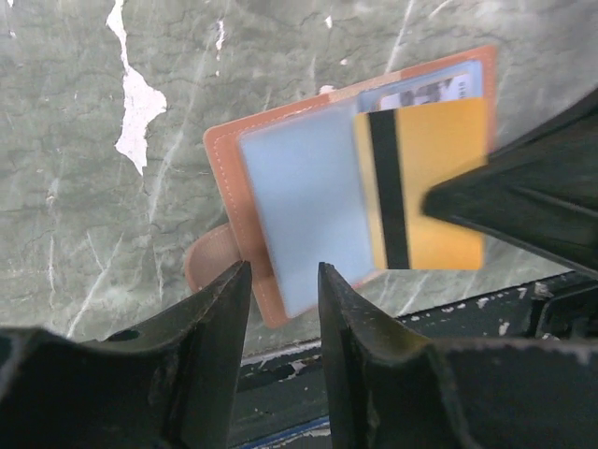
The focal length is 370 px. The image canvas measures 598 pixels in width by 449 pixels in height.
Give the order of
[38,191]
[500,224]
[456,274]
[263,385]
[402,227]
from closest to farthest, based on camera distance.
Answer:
[38,191] < [500,224] < [402,227] < [263,385] < [456,274]

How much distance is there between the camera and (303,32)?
0.510 feet

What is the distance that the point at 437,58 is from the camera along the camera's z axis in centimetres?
18.4

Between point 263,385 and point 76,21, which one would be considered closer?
point 76,21

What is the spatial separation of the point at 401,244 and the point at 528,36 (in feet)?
0.46

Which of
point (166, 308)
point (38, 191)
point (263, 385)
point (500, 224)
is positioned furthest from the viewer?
point (263, 385)

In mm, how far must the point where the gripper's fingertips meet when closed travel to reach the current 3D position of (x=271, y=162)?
51

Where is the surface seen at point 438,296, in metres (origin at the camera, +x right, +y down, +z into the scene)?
(0.093, 0.046, 0.241)

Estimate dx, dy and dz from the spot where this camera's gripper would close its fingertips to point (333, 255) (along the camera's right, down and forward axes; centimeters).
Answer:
(1.7, -0.4, 3.9)

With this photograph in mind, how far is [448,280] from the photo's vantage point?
9.44 inches

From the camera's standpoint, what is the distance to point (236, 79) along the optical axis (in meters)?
0.15

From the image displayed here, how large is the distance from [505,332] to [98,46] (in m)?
0.32

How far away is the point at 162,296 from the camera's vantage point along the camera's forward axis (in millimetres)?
108

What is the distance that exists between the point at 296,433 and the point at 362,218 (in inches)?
5.55

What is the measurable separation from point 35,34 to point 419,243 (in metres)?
0.18

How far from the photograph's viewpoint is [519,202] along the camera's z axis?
5.91 inches

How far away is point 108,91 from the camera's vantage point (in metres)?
0.14

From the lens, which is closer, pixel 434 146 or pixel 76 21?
pixel 76 21

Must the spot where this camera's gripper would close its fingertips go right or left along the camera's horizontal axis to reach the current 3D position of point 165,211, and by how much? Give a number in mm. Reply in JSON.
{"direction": "left", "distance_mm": 58}

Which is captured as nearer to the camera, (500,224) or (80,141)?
(80,141)

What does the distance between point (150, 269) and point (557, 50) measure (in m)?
0.26

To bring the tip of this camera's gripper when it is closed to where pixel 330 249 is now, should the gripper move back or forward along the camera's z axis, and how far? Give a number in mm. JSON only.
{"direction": "forward", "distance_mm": 37}

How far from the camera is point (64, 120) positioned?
0.13 metres

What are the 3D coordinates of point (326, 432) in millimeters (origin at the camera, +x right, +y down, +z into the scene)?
(18, 132, 234)

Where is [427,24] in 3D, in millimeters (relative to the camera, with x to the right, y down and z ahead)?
(63, -98, 176)

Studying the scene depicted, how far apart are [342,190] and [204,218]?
0.07 metres

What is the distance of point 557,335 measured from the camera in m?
0.30
